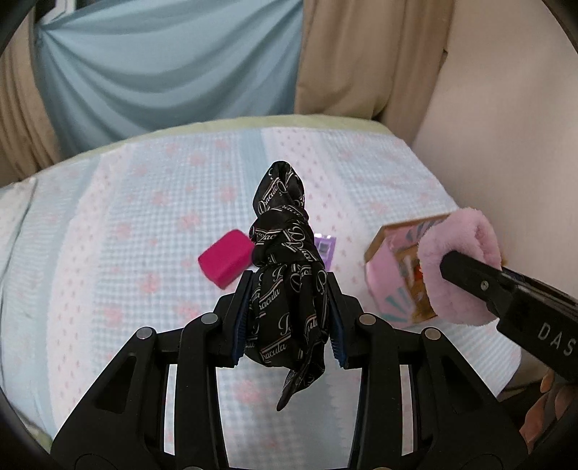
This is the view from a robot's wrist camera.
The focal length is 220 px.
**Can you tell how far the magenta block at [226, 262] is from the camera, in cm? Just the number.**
36.8

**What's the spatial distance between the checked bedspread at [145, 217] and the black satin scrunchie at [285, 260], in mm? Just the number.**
487

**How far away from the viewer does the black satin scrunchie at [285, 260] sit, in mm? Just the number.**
104

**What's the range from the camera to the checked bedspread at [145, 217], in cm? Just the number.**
45.0

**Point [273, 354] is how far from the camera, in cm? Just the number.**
8.4

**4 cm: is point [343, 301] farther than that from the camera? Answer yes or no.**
yes

